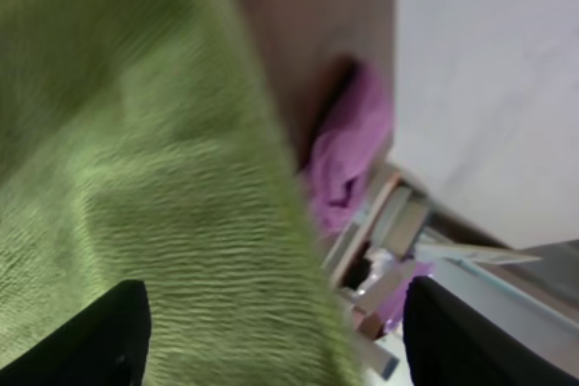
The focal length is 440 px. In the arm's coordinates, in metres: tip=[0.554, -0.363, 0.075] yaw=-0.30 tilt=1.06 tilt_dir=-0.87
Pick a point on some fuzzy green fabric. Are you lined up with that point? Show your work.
Fuzzy green fabric: pixel (65, 157)
Going straight down, the gripper lands at: (43, 144)
Offset right in the picture: about 0.002 m
Offset up in the picture: about -0.008 m
Picture right, in the arm's axes = (cos(yaw), sin(yaw)) = (cos(-0.30), sin(-0.30)) = (0.955, -0.296)
Picture up, in the arm's axes = (-sin(yaw), cos(yaw)) = (0.296, 0.955)
Move = offset right * picture right + offset up * picture up = 0.002 * (0.955, -0.296) + (-0.008) * (0.296, 0.955) = (0.000, -0.008) m
Goal = tip + move = (0.554, -0.363) + (0.000, -0.008) = (0.554, -0.371) m
Length of the move = sqrt(0.000^2 + (-0.008)^2) = 0.008 m
Lined up (within 0.02 m)? 0.008 < 0.02, so yes
